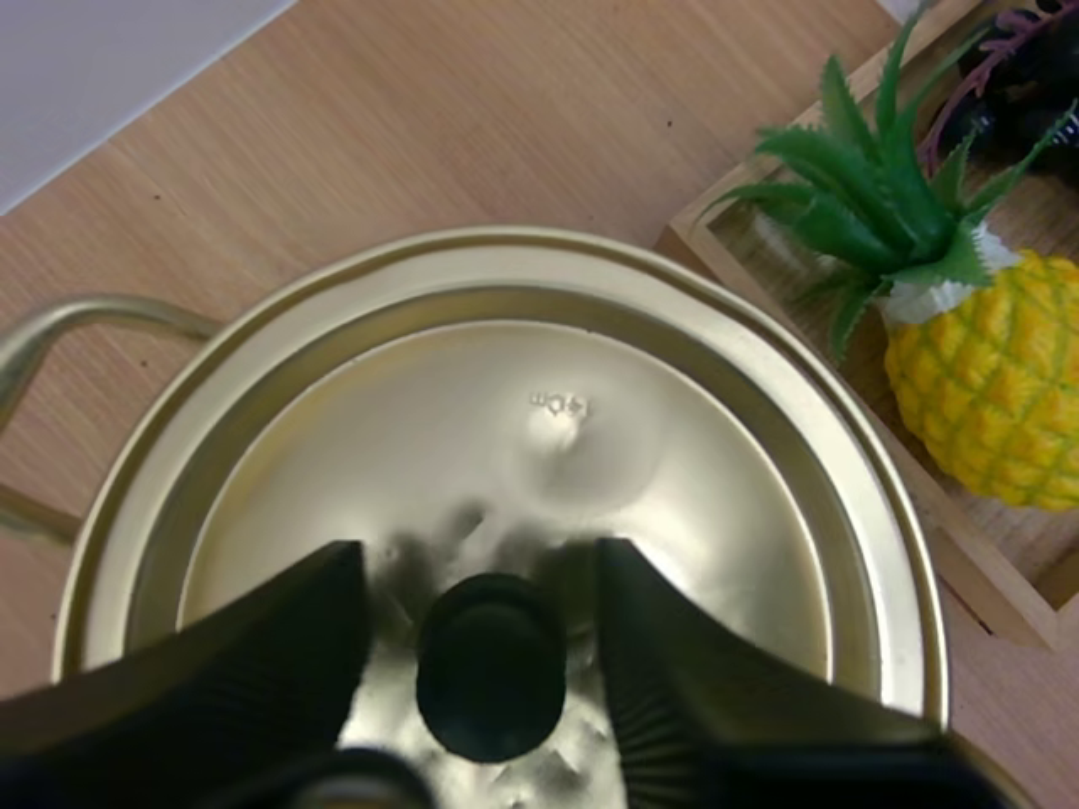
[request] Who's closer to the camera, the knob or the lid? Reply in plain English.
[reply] Looking at the knob and the lid, what sits nearer the lens is the knob.
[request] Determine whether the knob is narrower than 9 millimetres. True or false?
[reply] False.
